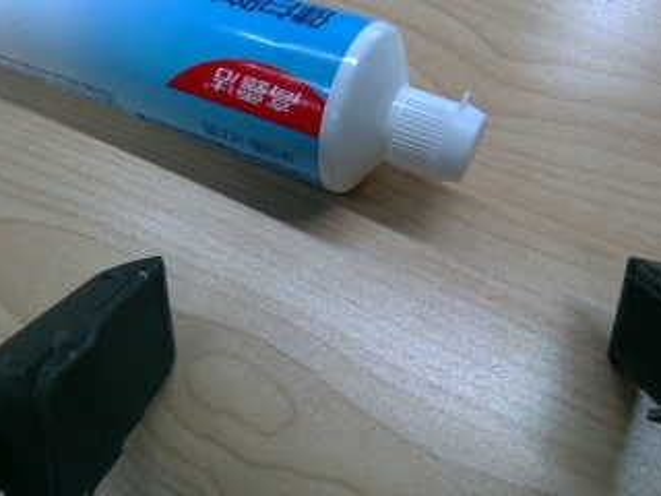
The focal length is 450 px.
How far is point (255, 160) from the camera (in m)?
0.105
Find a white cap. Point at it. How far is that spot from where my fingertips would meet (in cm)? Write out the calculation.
Where the fingertips would meet: pixel (385, 273), depth ≈ 11.2 cm
White cap: pixel (436, 125), depth ≈ 9.1 cm
Forward = object depth - fingertip depth = 9.1 - 11.2 = -2.1 cm
Right of the fingertips ≈ 0.9 cm
Down from the fingertips ≈ -3.1 cm
Total distance = √(forward² + right² + down²) = √((-2.1)² + 0.9² + (-3.1)²) = 3.9 cm
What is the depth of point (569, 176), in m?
0.118
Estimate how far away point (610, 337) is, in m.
0.099
